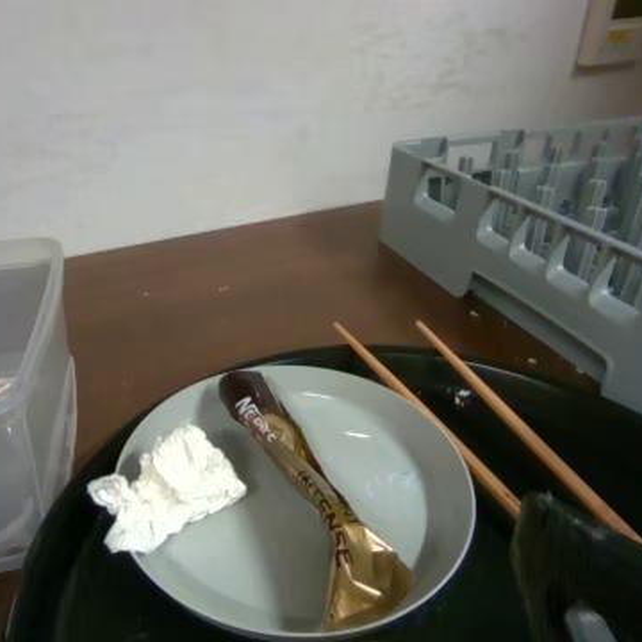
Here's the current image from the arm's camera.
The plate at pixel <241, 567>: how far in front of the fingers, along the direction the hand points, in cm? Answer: about 13.1 cm
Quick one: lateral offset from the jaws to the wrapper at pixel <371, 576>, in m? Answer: right 0.058 m
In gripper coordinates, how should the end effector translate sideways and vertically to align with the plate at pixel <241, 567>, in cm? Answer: right 0.3 cm, down 16.0 cm
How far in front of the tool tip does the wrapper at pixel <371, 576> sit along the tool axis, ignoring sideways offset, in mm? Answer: about 102 mm
